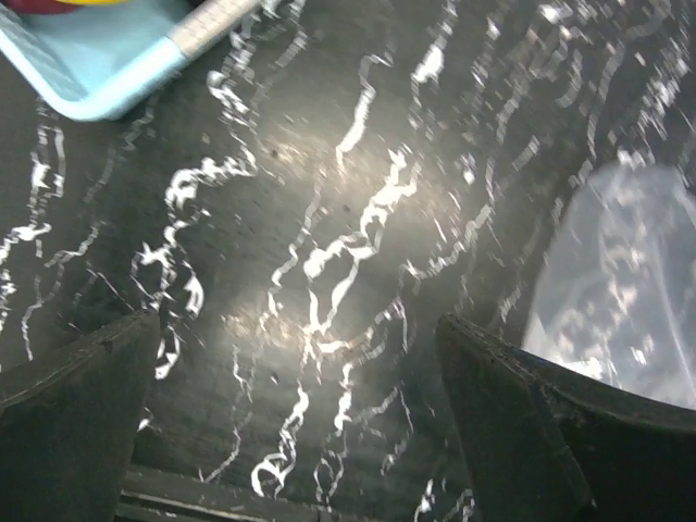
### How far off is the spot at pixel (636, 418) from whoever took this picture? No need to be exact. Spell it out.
Seventy millimetres.

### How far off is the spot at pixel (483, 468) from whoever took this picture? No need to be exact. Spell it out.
One hundred fourteen millimetres.

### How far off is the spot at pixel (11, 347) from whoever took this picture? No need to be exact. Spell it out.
Two hundred ninety-six millimetres.

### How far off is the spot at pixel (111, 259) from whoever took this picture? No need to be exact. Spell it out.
Three hundred four millimetres.

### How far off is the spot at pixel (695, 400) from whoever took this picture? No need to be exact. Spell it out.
Four hundred forty-three millimetres.

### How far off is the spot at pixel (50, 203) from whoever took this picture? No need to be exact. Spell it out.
Two hundred ninety millimetres.

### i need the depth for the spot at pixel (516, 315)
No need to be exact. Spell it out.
Three hundred eighty-six millimetres.

